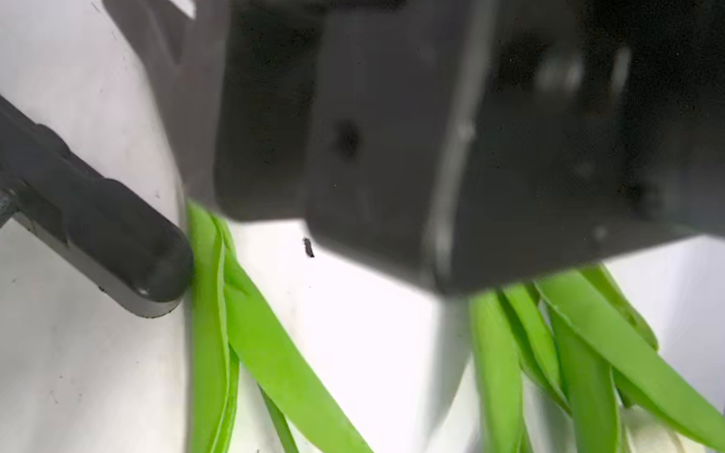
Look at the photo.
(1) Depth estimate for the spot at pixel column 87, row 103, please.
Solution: Around 20.1 centimeters.
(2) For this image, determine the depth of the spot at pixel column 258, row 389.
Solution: Around 20.2 centimeters.
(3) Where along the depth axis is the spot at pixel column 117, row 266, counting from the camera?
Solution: Around 16.5 centimeters.
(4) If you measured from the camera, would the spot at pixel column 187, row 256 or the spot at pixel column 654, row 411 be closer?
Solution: The spot at pixel column 187, row 256.
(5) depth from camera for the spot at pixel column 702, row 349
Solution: Around 31.5 centimeters.
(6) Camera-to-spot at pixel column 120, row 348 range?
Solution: Around 18.2 centimeters.
